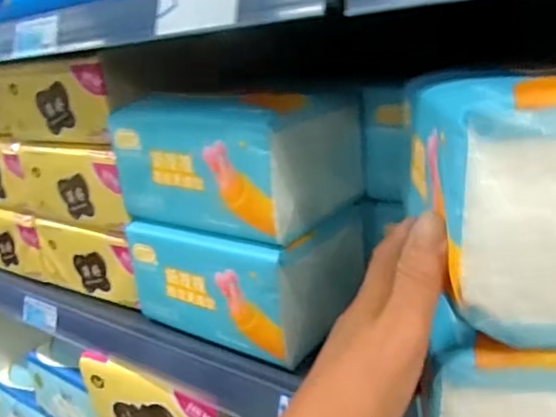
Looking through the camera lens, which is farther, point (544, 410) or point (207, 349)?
point (207, 349)

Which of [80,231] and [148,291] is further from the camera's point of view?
[80,231]

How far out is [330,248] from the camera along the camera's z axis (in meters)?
0.544

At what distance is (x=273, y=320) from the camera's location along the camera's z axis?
49.3 cm

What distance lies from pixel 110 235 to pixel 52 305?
17.2cm

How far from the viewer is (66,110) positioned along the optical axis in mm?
609

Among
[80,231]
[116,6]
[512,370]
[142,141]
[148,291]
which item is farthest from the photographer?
[80,231]

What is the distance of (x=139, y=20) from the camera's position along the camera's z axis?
0.483m

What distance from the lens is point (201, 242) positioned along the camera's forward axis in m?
0.531

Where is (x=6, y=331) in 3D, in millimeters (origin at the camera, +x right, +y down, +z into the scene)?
(-479, 218, 954)

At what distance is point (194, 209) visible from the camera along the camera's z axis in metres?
0.529

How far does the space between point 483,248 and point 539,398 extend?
0.294 ft

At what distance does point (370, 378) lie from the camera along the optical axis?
253mm

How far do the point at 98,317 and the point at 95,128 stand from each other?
9.67 inches

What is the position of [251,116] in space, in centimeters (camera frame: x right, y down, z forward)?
(-2.2, -7.7, 45.8)

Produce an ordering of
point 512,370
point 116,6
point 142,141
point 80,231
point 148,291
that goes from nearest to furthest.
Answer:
point 512,370, point 116,6, point 142,141, point 148,291, point 80,231

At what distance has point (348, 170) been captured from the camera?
1.832 feet

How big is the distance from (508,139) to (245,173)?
0.265 m

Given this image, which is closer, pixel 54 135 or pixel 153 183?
pixel 153 183

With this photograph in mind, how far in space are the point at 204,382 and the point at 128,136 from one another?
10.47 inches

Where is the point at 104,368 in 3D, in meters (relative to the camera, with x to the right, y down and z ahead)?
(-0.206, 0.191, 0.647)

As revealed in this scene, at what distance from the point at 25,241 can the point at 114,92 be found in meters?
0.309

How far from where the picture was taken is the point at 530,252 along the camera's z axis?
25.2 cm
